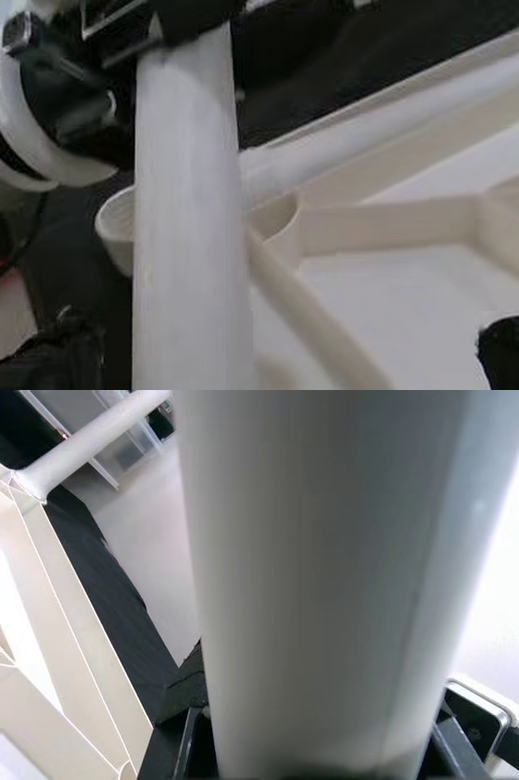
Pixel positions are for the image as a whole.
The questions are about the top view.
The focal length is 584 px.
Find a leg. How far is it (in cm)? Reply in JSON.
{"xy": [195, 376], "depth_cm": 13.8}
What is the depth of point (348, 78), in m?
0.468
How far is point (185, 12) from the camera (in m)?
0.168
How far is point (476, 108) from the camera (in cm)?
37.5
